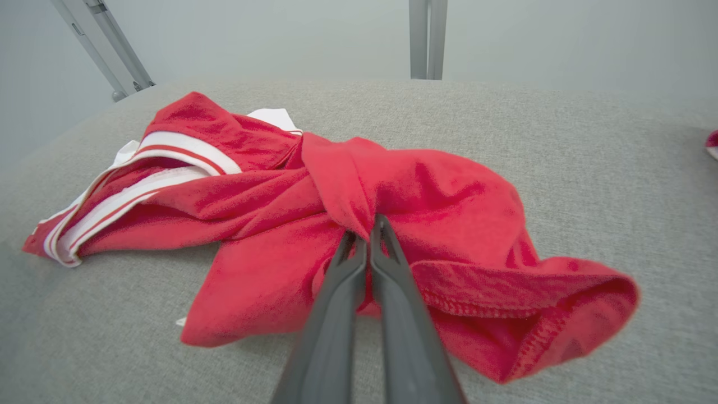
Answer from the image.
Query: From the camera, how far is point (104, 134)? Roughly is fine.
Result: 38 cm from the camera.
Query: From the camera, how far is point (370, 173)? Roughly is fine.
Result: 13 cm from the camera.
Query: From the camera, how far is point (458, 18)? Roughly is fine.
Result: 54 cm from the camera.
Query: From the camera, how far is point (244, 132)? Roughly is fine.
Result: 20 cm from the camera.
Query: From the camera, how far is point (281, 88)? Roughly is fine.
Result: 39 cm from the camera.
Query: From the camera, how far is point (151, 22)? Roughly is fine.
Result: 83 cm from the camera.
